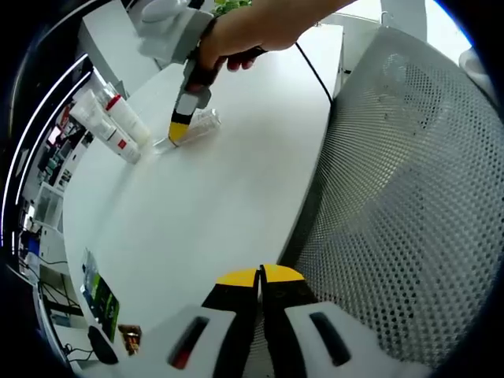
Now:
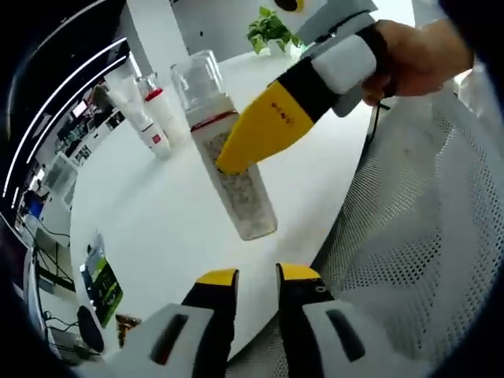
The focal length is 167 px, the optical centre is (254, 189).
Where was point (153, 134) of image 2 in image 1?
[118, 140]
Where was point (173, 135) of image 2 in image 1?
[140, 137]
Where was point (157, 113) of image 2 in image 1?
[121, 120]
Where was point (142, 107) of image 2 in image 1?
[104, 117]
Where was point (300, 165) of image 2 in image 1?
[264, 141]
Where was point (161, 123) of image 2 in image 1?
[126, 128]
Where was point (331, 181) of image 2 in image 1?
[298, 152]
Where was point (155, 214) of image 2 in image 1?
[133, 219]
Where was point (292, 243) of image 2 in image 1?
[264, 223]
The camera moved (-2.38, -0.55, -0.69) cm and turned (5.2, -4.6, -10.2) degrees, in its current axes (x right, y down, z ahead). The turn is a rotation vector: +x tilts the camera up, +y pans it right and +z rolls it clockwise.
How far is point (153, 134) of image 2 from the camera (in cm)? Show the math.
Match in image 1: (118, 140)
Lens distortion: too large to triangulate
Estimated depth ≈ 25.0 cm
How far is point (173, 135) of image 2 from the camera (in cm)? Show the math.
Match in image 1: (140, 137)
Lens distortion: too large to triangulate
Estimated depth ≈ 31.2 cm
